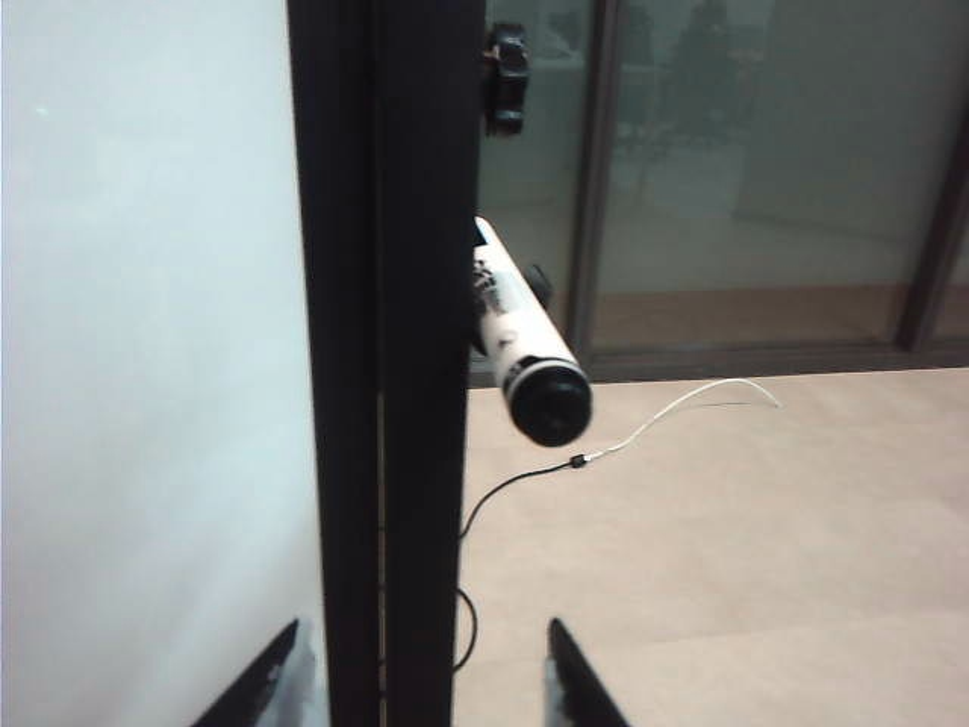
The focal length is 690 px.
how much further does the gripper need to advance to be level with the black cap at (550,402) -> Approximately 0.037 metres.
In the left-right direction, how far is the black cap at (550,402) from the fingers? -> 0.018 metres right.
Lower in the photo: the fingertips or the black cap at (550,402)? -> The fingertips.
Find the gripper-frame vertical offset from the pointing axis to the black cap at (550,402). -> 0.013 metres up.
